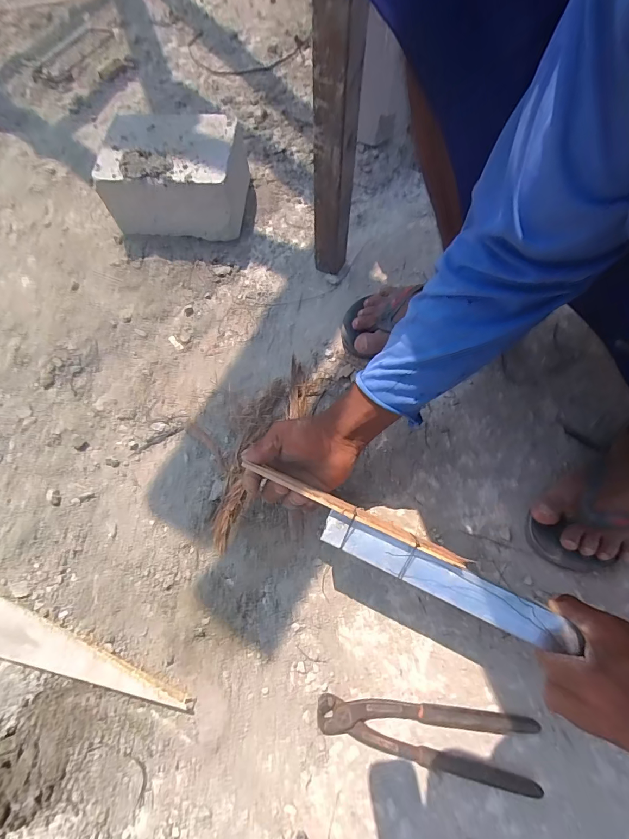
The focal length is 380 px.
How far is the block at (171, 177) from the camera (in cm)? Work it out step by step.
Opposite edges: (91, 175), (250, 175)
Actual size ≈ 25.5 cm
Size in the image = 250 − 91 = 159 px
Depth = focal length × actual size / size in the image = 380 × 25.5 / 159 = 60.9 cm
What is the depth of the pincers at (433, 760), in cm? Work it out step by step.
Opposite edges: (318, 727), (534, 781)
Actual size ≈ 22.8 cm
Size in the image = √((534 − 318)² + (781 − 727)²) = 223 px
Depth = focal length × actual size / size in the image = 380 × 22.8 / 223 = 38.9 cm
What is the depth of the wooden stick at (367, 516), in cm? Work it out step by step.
Opposite edges: (242, 462), (466, 564)
Actual size ≈ 24.1 cm
Size in the image = √((466 − 242)² + (564 − 462)²) = 246 px
Depth = focal length × actual size / size in the image = 380 × 24.1 / 246 = 37.2 cm
